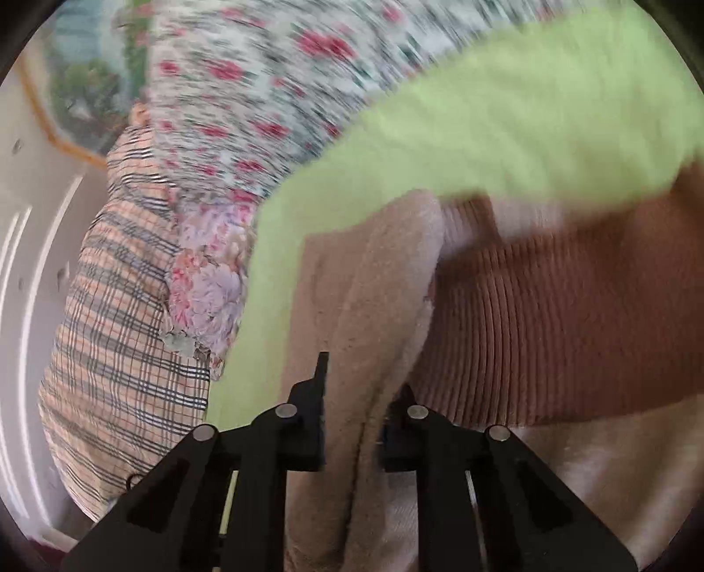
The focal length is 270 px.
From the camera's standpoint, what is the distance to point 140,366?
49.3cm

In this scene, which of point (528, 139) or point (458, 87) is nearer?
point (528, 139)

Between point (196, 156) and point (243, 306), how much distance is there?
31.5 cm

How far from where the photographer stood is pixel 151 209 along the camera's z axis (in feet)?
1.663

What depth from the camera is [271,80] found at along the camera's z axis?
218 mm

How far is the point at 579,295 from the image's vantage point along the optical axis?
0.077 m

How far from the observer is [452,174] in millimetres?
157

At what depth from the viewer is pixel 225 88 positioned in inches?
9.09

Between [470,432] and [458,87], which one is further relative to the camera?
[458,87]

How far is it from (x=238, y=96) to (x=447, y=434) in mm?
366

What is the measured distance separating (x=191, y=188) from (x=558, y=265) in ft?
2.185

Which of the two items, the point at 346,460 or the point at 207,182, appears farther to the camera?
the point at 207,182

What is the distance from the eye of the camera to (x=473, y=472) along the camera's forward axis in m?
0.066

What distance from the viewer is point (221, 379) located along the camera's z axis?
0.524 metres

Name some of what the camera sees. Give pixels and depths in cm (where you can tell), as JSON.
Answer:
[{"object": "floral quilt", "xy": [264, 66]}, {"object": "pale flowered cloth", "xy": [207, 291], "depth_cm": 53.7}, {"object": "green sheet", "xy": [484, 123], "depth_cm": 13.6}, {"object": "plaid pillow", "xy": [110, 308]}, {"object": "brown ribbed band", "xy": [550, 330]}]

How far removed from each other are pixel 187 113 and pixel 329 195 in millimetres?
266

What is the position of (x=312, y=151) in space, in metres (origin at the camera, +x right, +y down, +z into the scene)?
(-0.048, -0.190, 0.324)

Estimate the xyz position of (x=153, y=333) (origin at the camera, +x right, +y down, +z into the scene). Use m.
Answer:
(-0.489, 0.098, 0.553)
